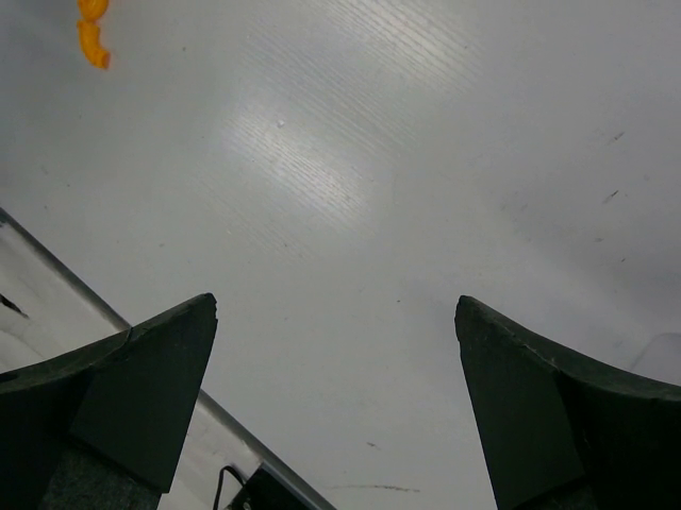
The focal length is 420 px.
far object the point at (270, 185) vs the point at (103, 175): The point at (103, 175)
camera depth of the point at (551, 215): 11.0 inches
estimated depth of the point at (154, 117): 14.6 inches
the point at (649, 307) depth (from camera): 10.7 inches
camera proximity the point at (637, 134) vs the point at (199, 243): The point at (637, 134)
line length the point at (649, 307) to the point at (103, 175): 18.7 inches
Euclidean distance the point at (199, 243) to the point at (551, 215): 11.7 inches
